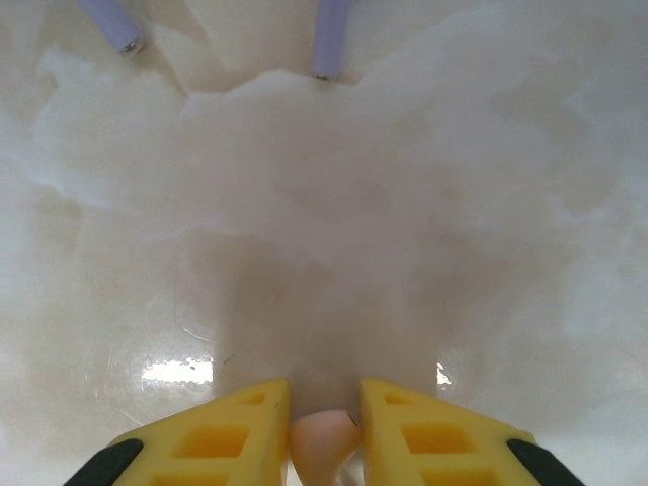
Question: Camera distance of point x=145, y=242 (metres)?
Answer: 0.09 m

Question: Need depth of point x=117, y=196 from the camera. Answer in metres.
Answer: 0.08 m

Question: Compute the norm of the vector from point x=117, y=196 to point x=372, y=387. Answer in metres.
Answer: 0.07 m

Question: What's the length of the vector from point x=145, y=242 to point x=71, y=195 (metres)?
Answer: 0.02 m

